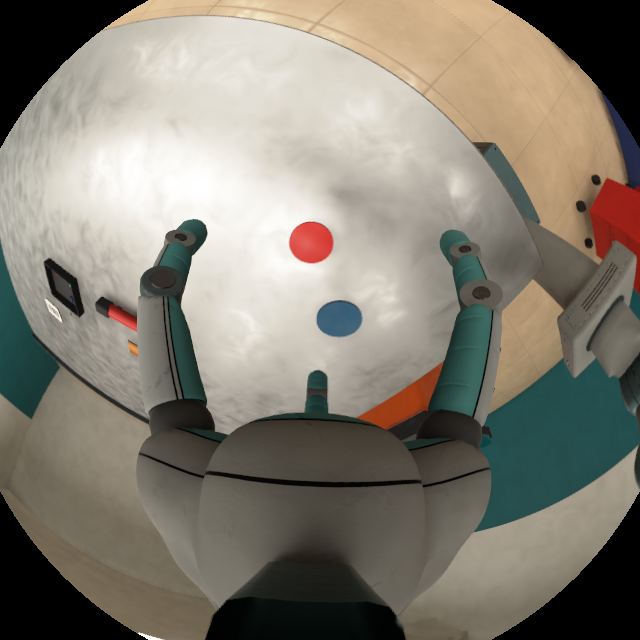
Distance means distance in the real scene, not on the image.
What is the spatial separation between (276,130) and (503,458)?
3923mm

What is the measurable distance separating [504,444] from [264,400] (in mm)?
3628

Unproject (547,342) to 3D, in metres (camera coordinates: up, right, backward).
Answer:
(-0.253, 2.554, -1.490)

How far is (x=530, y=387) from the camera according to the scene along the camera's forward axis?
2059mm

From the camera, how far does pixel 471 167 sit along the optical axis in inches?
6.81

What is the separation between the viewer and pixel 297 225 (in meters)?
0.242

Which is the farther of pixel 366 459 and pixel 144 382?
pixel 144 382

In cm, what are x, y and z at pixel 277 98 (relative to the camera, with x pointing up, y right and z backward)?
(23.2, -4.5, -14.2)

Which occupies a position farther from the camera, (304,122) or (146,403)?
(304,122)

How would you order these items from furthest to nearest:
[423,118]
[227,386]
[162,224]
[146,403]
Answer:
1. [227,386]
2. [162,224]
3. [423,118]
4. [146,403]

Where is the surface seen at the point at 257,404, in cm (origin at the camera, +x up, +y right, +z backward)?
(-22.1, -16.4, -52.9)

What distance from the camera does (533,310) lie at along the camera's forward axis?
1.238 metres

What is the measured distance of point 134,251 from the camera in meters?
0.254

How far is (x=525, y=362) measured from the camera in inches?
66.82

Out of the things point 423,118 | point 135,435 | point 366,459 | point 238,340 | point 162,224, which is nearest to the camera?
point 366,459

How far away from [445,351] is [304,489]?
436 mm

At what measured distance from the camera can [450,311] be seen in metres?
0.315

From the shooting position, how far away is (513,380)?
192.6 centimetres

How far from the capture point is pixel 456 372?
62 millimetres

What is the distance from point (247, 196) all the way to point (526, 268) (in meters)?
0.441

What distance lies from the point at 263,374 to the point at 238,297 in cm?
19.2

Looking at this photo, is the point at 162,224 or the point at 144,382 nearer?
the point at 144,382

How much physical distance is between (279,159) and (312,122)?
5.6cm
